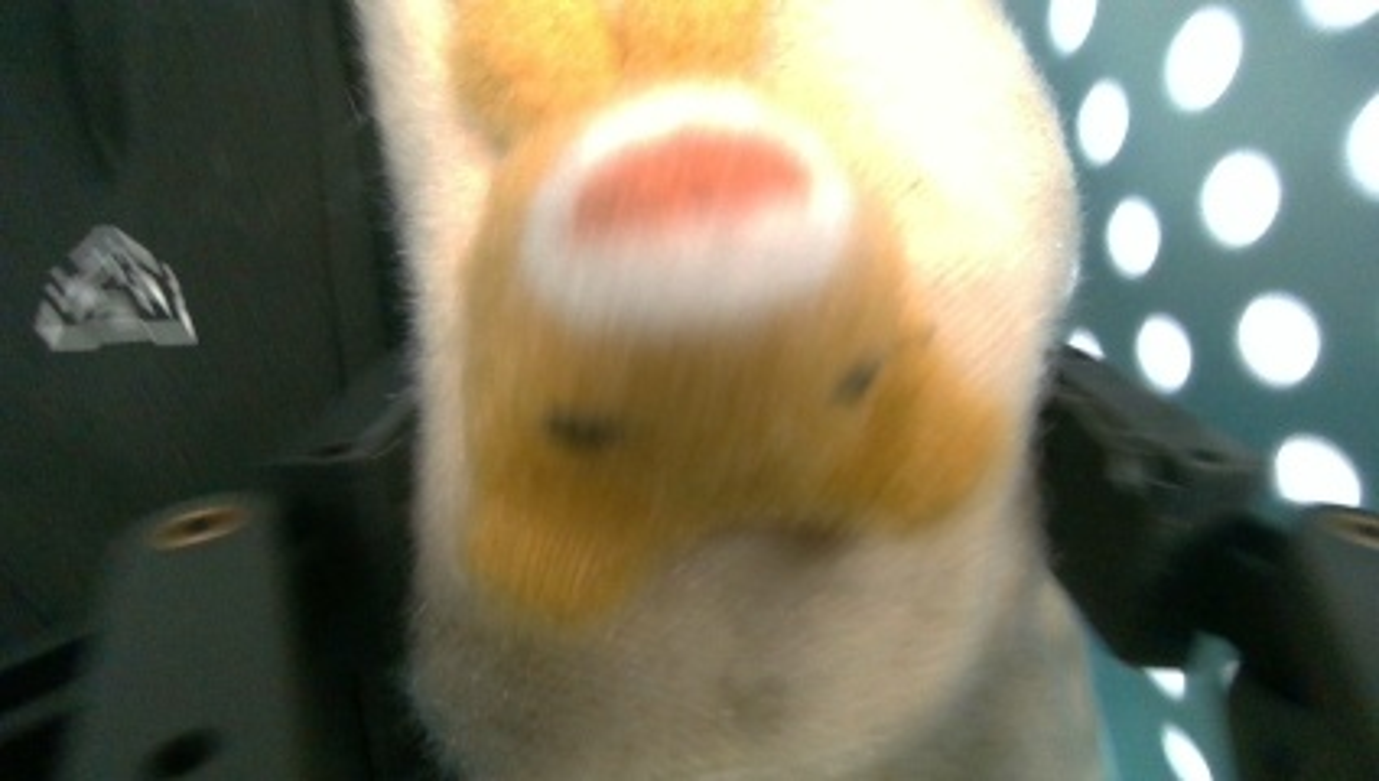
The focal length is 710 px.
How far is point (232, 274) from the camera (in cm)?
8.9
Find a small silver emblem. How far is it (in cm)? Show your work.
Pixel: (115, 291)
Opposite edges: (111, 225), (115, 342)
Span in pixels = √((115 − 111)² + (342 − 225)²) = 117 px
True span ≈ 1.4 cm
Distance from the camera = focal length × true span / span in pixels = 710 × 1.4 / 117 = 8.5 cm
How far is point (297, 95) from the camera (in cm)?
9.5
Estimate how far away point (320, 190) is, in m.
0.095
